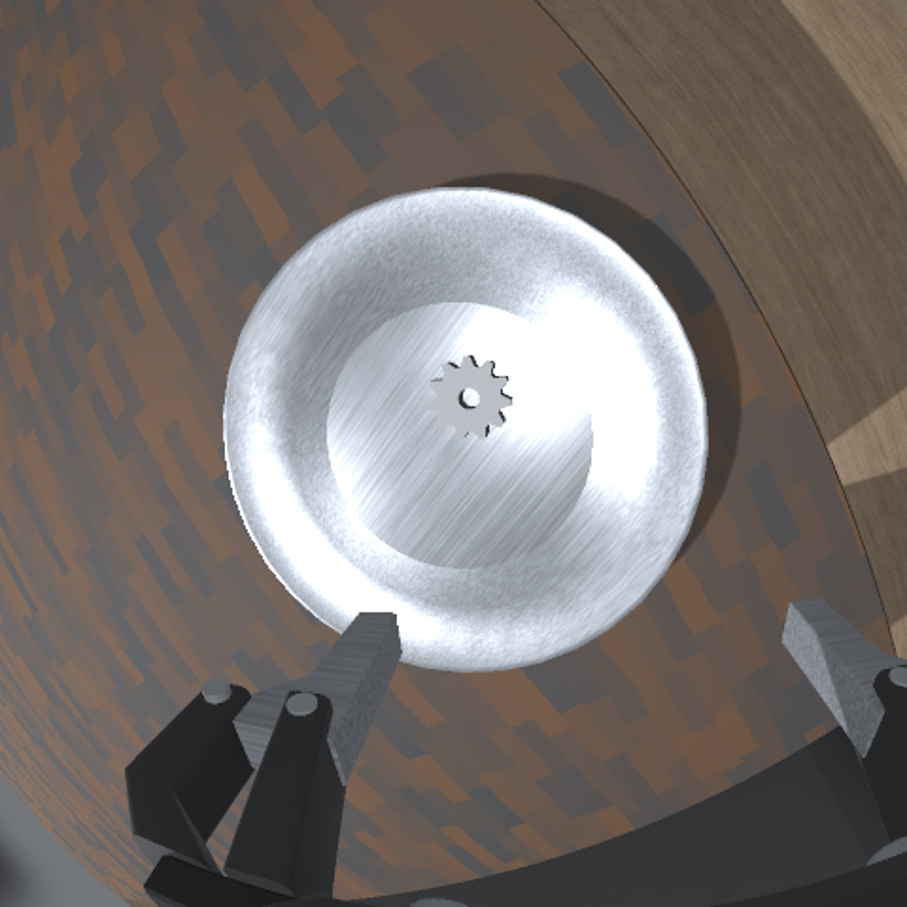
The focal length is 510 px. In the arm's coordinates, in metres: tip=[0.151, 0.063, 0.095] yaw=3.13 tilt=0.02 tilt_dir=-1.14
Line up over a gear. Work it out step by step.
Gear: pixel (456, 401)
Where the gripper would land: (570, 468)
Offset right in the image ≈ -0.047 m
Offset up in the image ≈ 0.030 m
Image right, in the arm's axes = (cos(yaw), sin(yaw)) = (cos(3.13), sin(3.13)) = (-1.000, 0.012)
Image up, in the arm's axes = (-sin(yaw), cos(yaw)) = (-0.012, -1.000)
Move = offset right * image right + offset up * image up = -0.047 * (-1.000, 0.012) + 0.030 * (-0.012, -1.000) = (0.047, -0.031) m
Goal = tip + move = (0.151, 0.063) + (0.047, -0.031) = (0.198, 0.032) m
Length of the move = sqrt(0.047^2 + (-0.031)^2) = 0.056 m
Lined up already (within 0.02 m)? 0.056 >= 0.02, so no
